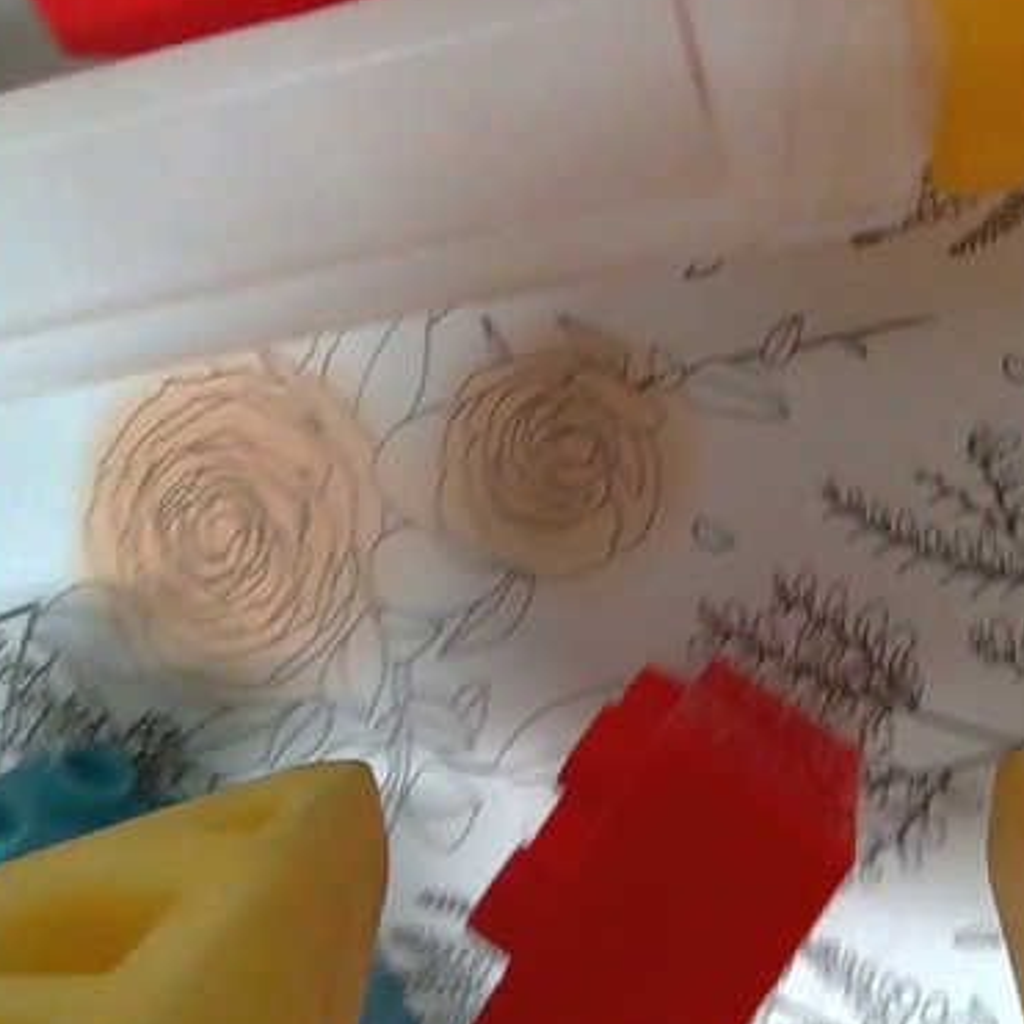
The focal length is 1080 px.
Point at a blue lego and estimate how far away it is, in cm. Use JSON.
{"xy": [81, 790], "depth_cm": 12.1}
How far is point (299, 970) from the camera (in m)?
0.07
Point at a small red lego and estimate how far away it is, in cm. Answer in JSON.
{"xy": [652, 914], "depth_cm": 8.8}
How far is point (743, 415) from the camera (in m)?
0.12
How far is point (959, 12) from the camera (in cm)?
7.5
